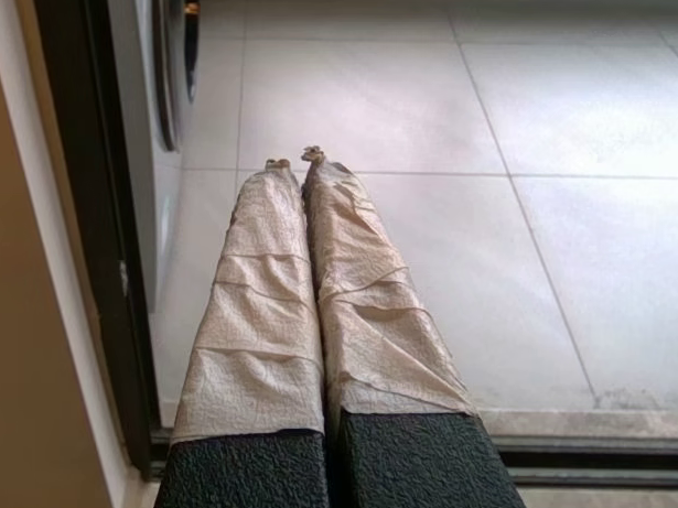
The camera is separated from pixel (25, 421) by 28.1 inches.
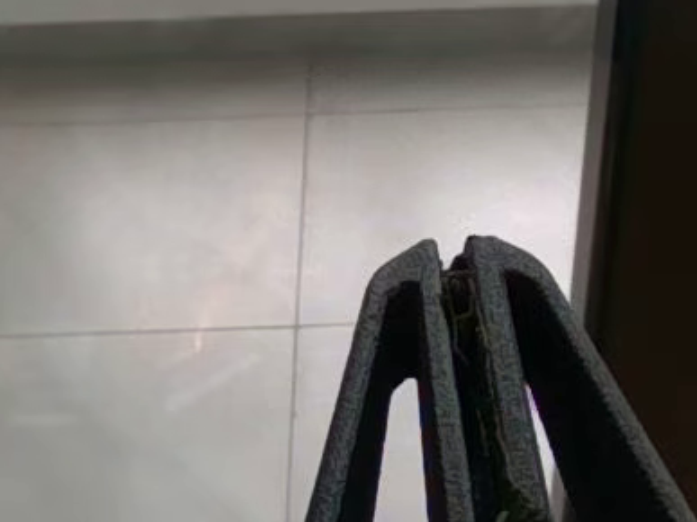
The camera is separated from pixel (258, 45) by 84.9 inches.
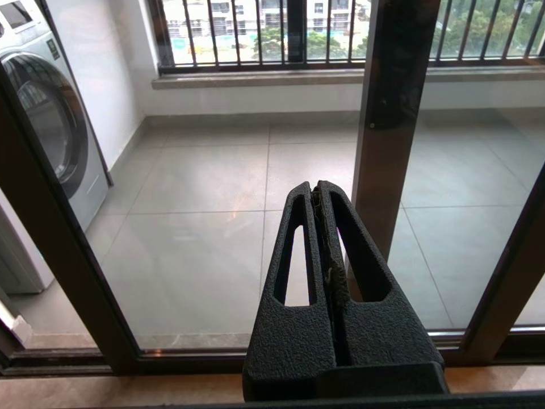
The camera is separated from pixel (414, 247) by 29.8 inches.
